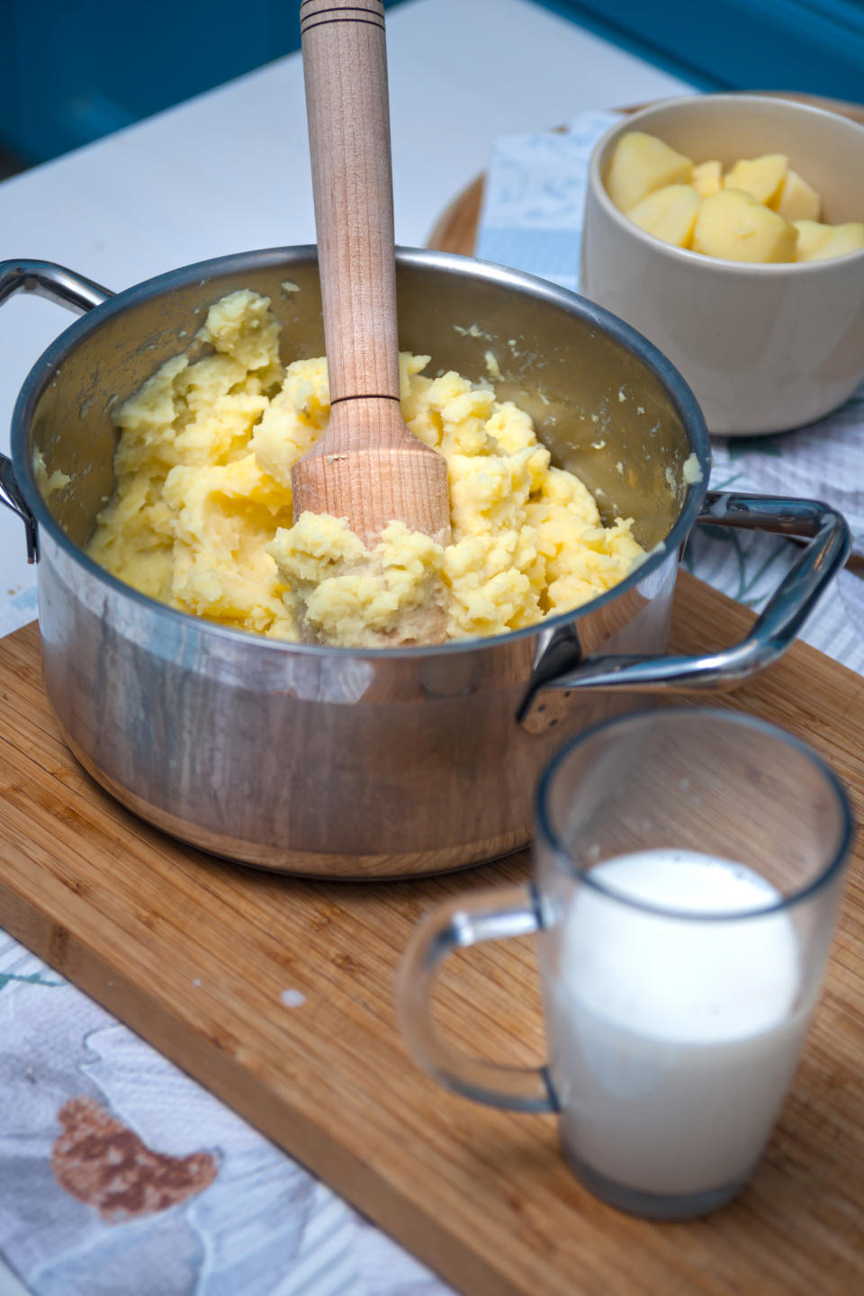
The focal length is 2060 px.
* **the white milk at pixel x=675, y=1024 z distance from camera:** 44.8 cm
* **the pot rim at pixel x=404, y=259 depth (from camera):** 63.6 cm
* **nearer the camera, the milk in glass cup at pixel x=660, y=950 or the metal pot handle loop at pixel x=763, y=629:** the milk in glass cup
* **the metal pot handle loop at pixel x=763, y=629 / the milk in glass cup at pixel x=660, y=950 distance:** 10.7 cm
